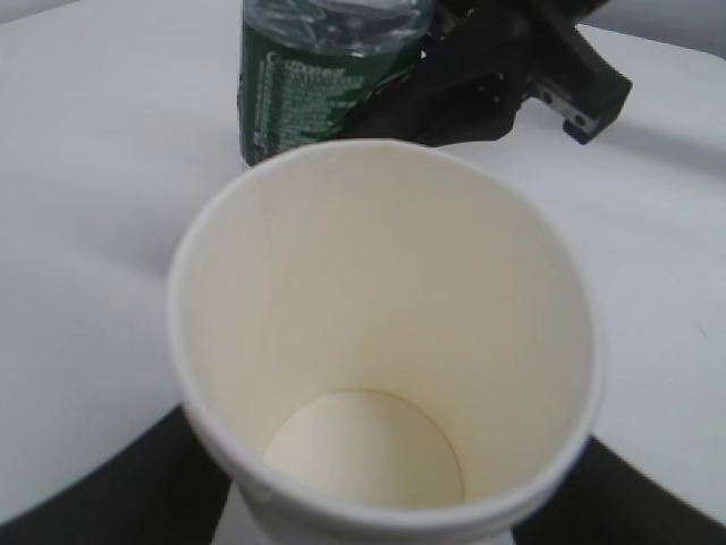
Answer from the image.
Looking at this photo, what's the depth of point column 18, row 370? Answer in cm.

19.7 cm

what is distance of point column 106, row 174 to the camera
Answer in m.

0.295 m

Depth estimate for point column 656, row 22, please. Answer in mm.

604 mm

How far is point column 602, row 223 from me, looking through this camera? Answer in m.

0.311 m

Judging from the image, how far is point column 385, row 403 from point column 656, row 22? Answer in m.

0.616 m

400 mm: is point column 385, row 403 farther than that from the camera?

No

